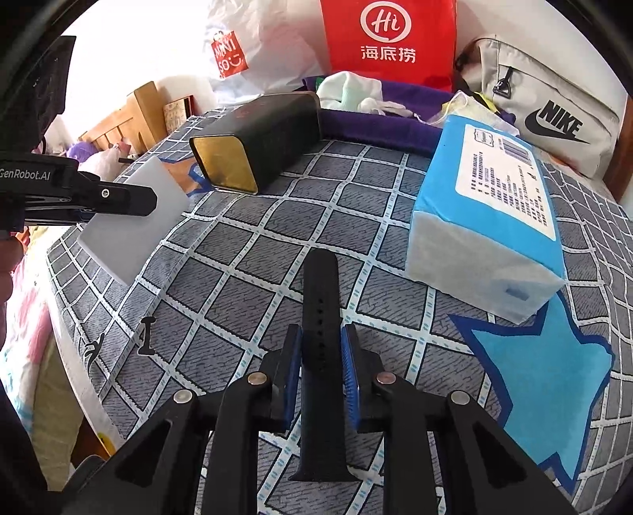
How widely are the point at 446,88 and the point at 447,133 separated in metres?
0.28

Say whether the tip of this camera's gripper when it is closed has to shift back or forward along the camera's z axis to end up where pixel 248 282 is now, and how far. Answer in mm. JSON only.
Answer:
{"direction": "forward", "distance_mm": 23}

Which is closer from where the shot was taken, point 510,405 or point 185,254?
point 510,405

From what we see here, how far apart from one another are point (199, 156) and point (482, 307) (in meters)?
0.27

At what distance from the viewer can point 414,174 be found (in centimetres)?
20.2

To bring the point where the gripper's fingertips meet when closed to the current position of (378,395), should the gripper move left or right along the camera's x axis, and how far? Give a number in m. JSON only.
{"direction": "right", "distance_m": 0.017}

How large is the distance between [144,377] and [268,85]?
479 mm

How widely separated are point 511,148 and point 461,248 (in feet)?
0.39

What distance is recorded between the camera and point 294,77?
0.35 meters

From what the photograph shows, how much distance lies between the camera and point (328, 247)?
0.16 meters

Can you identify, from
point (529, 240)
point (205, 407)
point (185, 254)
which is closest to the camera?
point (205, 407)

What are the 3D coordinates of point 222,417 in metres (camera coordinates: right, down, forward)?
(-0.028, 0.041, 0.056)

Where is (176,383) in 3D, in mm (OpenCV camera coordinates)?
(-88, 68, 117)

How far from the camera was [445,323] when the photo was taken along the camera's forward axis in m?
0.12

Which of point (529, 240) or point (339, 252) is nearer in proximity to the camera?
point (529, 240)

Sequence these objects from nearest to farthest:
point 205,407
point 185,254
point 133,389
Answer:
point 205,407 → point 133,389 → point 185,254

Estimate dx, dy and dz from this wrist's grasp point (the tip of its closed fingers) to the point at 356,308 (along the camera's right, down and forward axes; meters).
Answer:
(0.018, -0.015, 0.005)

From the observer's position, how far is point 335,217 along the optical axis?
17.7 centimetres

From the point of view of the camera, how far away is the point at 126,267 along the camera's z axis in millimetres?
117

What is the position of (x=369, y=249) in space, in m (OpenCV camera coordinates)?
(0.032, -0.014, 0.158)

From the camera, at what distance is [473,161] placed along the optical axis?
0.12 metres

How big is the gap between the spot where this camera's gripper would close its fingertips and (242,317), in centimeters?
5.0

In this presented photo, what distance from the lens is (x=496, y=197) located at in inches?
3.84

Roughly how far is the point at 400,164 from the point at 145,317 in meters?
0.26

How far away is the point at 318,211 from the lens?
0.18 m

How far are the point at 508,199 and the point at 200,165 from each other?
260 mm

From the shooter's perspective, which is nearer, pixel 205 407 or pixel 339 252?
pixel 205 407
